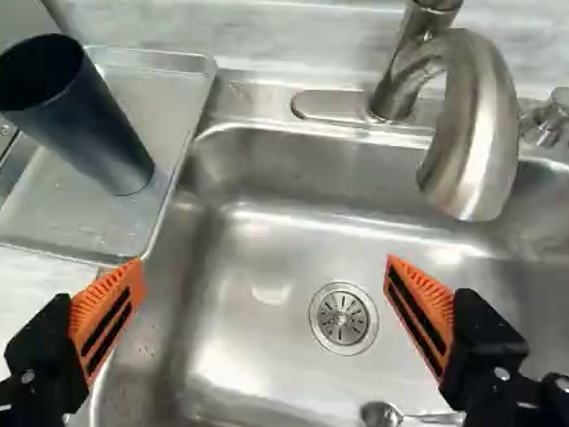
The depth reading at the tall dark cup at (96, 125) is two hundred seventy-seven millimetres.
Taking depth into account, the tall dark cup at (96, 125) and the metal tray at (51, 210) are one hundred seventy-two millimetres apart.
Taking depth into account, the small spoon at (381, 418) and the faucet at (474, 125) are four hundred sixty-three millimetres apart.
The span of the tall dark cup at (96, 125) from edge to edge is seventy-nine millimetres.
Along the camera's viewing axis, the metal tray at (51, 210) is three hundred seventy-nine millimetres out.
